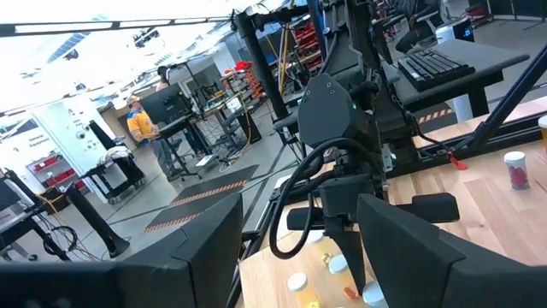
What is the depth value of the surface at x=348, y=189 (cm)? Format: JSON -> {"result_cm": 26.7}
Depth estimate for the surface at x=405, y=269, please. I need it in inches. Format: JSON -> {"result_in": 2.9}
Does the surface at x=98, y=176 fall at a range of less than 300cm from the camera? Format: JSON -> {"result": false}
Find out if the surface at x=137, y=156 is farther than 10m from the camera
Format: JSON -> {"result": false}
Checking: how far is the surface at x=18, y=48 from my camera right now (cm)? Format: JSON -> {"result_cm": 363.7}
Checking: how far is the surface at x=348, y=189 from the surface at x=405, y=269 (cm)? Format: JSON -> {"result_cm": 19.7}
